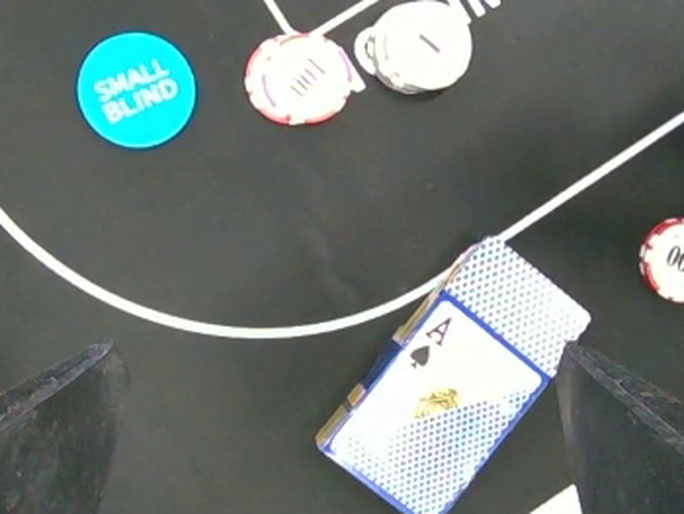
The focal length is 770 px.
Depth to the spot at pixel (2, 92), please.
approx. 33.8 cm
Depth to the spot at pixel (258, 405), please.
approx. 35.3 cm
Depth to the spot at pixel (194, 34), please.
approx. 34.6 cm
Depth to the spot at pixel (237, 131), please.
approx. 34.9 cm
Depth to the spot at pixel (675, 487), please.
approx. 9.3 cm
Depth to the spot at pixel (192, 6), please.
approx. 34.5 cm
